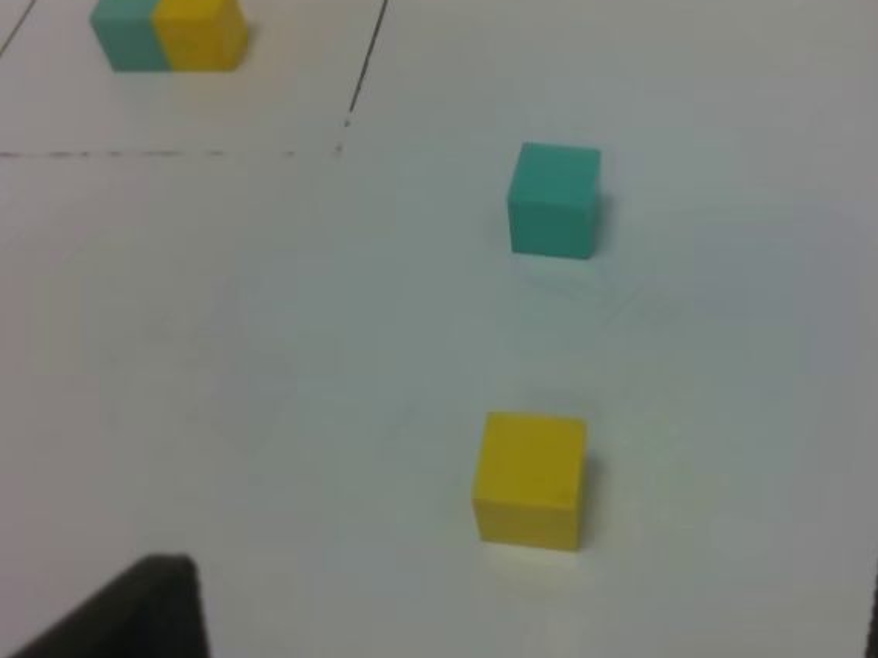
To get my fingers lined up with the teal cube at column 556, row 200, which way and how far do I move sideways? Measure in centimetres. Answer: 2.4 centimetres right
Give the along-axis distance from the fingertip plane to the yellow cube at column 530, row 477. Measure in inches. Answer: 7.1 inches
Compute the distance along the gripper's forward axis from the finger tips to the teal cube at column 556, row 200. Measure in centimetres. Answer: 30.2 centimetres
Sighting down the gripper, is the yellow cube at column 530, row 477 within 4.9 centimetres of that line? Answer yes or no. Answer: No
